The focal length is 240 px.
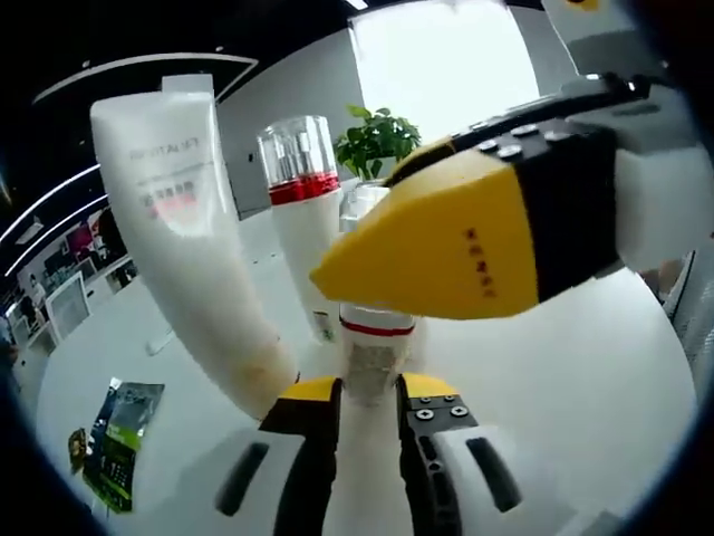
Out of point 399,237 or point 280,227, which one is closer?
point 399,237

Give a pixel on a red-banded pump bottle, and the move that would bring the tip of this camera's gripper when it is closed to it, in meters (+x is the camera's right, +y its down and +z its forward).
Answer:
[301,213], offset (-0.031, -0.081, 0.004)

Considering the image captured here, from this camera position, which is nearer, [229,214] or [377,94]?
[229,214]

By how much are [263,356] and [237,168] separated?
361.4 centimetres

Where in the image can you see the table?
(580,402)

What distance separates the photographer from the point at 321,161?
0.131 m

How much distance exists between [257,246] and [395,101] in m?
2.262

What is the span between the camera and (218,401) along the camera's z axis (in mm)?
139

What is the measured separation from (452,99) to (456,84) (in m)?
0.185

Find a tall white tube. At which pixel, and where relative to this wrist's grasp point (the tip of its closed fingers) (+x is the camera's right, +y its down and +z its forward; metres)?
[184,246], offset (-0.058, -0.058, -0.060)

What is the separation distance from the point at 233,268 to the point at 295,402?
2.36 inches

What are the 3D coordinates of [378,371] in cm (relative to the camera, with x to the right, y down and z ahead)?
(0.8, 4.5, 9.7)

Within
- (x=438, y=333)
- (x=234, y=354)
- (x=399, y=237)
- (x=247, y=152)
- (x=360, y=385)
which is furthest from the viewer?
(x=247, y=152)

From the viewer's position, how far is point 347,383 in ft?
0.353

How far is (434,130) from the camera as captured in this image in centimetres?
194.6

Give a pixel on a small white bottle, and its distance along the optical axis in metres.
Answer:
[374, 360], 0.093 metres

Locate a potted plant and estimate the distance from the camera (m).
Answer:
[379,140], 0.745 m

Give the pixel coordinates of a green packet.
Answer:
[117,430]

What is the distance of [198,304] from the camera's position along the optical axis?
0.069m

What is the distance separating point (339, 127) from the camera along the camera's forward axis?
7.296 ft

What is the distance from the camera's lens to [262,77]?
2222 mm

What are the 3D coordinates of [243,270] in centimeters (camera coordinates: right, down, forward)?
(-5.0, 0.1, 9.2)

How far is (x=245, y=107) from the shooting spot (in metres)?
2.520
